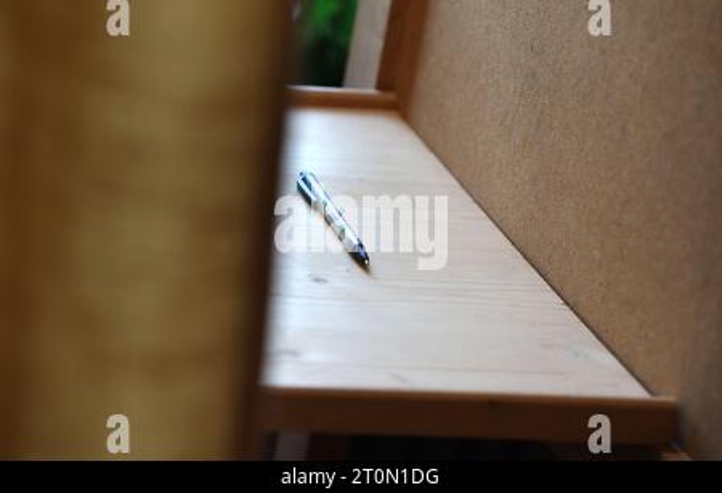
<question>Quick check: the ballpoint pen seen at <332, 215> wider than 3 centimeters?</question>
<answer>no</answer>
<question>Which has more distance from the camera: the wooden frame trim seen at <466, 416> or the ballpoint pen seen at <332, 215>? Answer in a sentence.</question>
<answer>Depth comparison of the ballpoint pen seen at <332, 215> and the wooden frame trim seen at <466, 416>: the farther is the ballpoint pen.</answer>
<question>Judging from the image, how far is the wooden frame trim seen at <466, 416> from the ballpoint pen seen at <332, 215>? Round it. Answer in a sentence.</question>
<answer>The Euclidean distance from the wooden frame trim seen at <466, 416> to the ballpoint pen seen at <332, 215> measures 33 centimeters.</answer>
